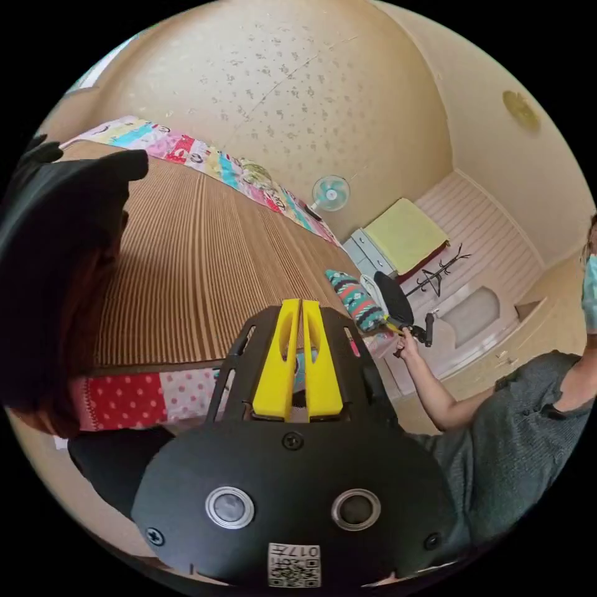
the spot at pixel (x=209, y=280) vs the spot at pixel (x=420, y=244) nearer:
spot at pixel (x=209, y=280)
Distance (the spot at pixel (x=209, y=280), the spot at pixel (x=429, y=360)) (meters):
3.3
farther-by the spot at pixel (x=402, y=304) vs the spot at pixel (x=147, y=246) (meters):
0.8
the spot at pixel (x=387, y=224) camera range (meters):
2.6
the spot at pixel (x=414, y=305) depth (from camera) (meters):
2.6
camera-to-spot at pixel (x=429, y=360) distance (meters):
2.4
the spot at pixel (x=420, y=244)–the spot at pixel (x=387, y=224) distance (meters):
0.7
